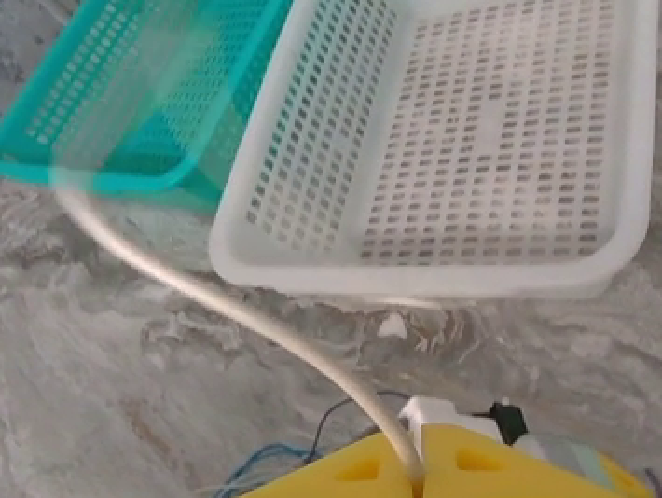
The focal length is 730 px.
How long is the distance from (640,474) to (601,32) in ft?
1.033

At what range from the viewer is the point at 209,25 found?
782mm

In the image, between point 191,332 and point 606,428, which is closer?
point 606,428

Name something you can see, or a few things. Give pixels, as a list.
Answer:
- white cable (211, 293)

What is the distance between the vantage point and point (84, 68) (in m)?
0.711

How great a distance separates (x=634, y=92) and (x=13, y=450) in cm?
53.8

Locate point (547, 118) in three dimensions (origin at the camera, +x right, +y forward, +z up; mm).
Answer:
(155, 504, 93)

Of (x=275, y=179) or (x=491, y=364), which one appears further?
(x=275, y=179)

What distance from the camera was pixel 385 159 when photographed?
1.844 ft

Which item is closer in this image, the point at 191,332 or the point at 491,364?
the point at 491,364

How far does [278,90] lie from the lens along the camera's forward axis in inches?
20.13

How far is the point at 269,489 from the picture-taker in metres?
0.078

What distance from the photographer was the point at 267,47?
556mm

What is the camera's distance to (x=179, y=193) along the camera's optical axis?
532mm

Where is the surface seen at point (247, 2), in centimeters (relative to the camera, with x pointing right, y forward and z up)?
(-8.9, 77.1, 26.3)

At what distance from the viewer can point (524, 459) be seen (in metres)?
0.081

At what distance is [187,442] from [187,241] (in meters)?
0.176

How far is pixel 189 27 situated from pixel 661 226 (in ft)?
1.820
